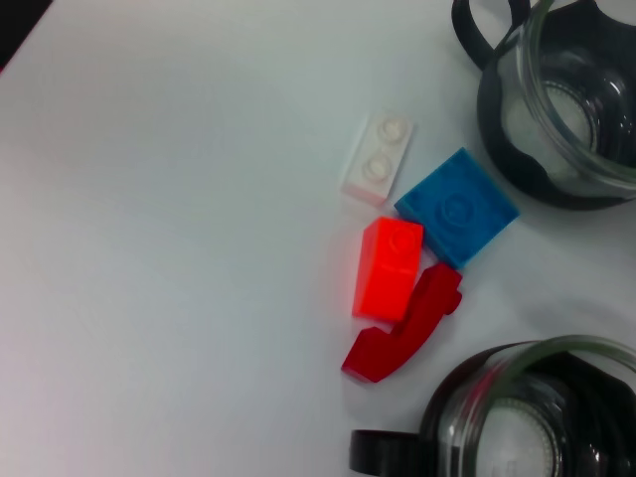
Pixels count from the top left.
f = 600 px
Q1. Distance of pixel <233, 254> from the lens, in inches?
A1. 8.0

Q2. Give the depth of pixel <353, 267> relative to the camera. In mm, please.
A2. 211

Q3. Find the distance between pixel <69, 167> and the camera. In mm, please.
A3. 198

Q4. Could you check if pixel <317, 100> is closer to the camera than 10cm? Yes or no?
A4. no

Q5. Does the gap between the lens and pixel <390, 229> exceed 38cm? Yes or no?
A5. no

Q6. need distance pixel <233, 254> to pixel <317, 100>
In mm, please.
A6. 66

